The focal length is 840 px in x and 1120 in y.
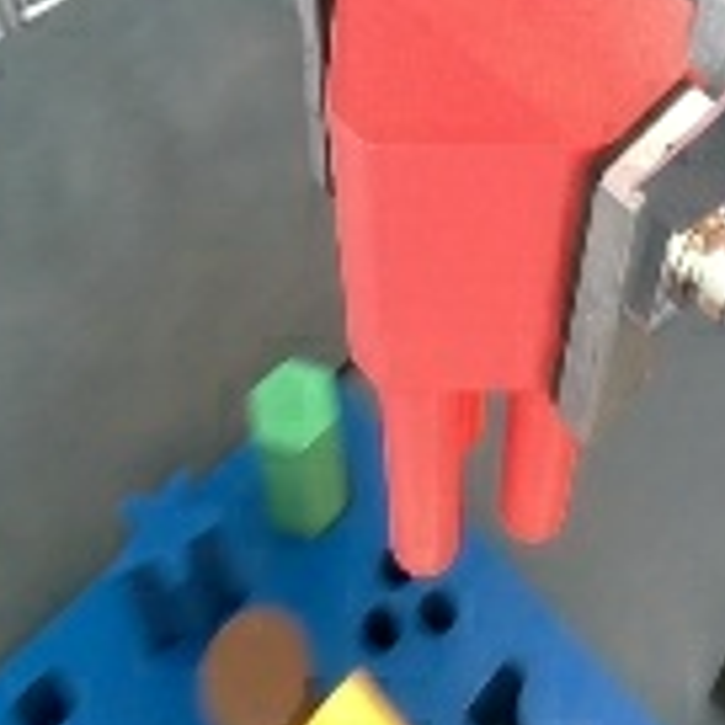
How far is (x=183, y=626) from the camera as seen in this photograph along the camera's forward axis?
1.200ft

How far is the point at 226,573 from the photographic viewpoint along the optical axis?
0.369 m

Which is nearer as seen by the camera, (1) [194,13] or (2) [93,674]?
(2) [93,674]

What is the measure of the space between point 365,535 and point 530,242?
0.289m

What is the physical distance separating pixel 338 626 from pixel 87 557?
145mm

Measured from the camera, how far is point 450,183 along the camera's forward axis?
0.391 feet

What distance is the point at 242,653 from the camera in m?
0.319

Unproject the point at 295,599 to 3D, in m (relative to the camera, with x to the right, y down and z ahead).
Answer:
(-0.031, 0.083, 0.388)

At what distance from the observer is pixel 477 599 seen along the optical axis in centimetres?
38.1

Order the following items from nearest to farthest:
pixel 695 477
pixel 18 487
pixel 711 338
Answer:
pixel 18 487 → pixel 695 477 → pixel 711 338

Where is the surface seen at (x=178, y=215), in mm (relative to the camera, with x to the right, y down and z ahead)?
(-99, -59, 465)

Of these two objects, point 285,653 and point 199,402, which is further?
point 199,402

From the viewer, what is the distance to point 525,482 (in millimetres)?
184

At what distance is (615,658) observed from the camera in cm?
41.5

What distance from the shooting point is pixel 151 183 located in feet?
1.501

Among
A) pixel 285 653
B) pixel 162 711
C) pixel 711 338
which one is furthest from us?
pixel 711 338

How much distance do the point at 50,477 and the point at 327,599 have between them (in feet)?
0.498

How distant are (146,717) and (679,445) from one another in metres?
0.314

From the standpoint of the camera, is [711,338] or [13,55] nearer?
[13,55]

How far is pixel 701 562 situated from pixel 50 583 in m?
0.342

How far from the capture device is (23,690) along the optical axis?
37.4 centimetres

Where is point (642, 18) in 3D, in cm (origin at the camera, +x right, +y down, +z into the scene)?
(4.3, -3.9, 12.7)

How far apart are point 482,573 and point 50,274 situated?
0.792 ft
